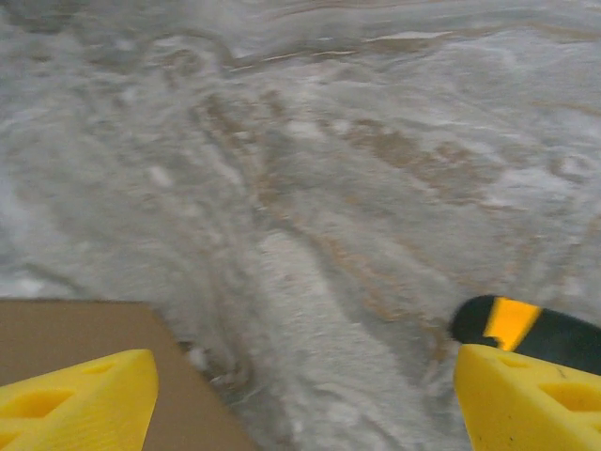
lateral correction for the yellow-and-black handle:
Right.
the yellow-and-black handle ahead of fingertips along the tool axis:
10.9 cm.
